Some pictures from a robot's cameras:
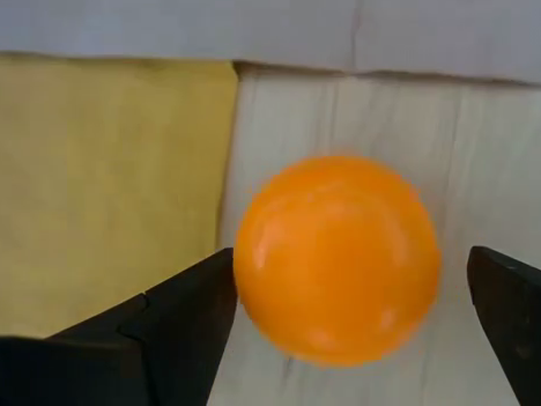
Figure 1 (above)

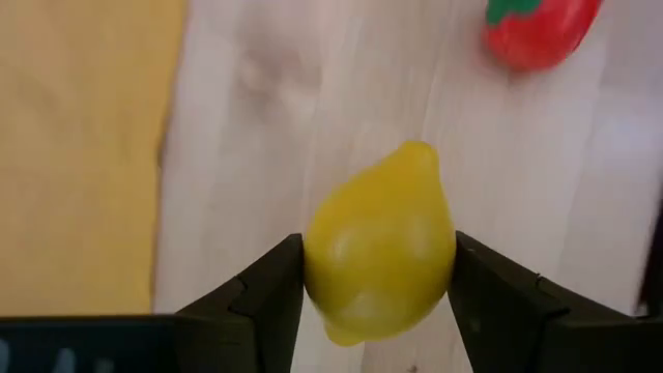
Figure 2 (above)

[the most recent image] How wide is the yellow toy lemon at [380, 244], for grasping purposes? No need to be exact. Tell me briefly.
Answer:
4 centimetres wide.
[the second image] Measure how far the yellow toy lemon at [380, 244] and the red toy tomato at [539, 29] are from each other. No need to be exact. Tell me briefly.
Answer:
About 12 centimetres apart.
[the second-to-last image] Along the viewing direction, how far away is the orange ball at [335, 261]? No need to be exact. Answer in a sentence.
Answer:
That's 8 centimetres.
